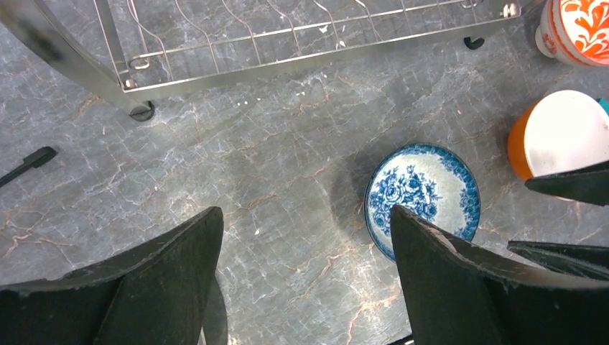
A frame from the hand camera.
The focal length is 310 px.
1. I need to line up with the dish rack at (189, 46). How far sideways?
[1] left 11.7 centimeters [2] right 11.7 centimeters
1
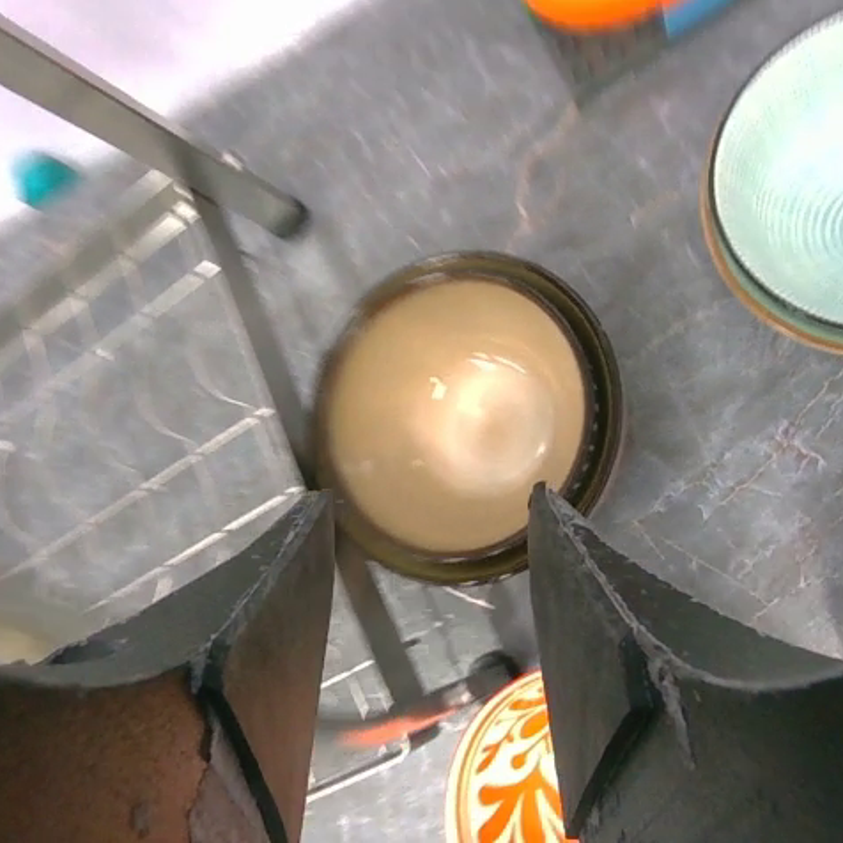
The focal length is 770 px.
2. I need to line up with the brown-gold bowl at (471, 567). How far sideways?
right 1.4 centimeters
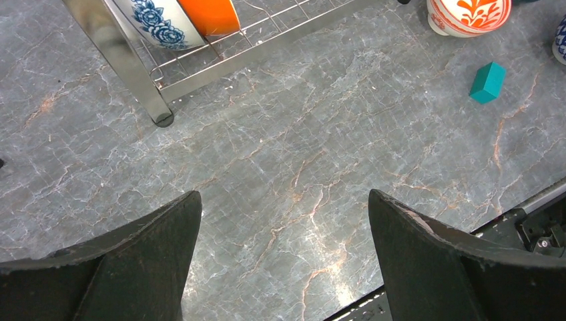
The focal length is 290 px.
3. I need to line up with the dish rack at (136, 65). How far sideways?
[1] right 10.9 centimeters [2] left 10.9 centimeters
2
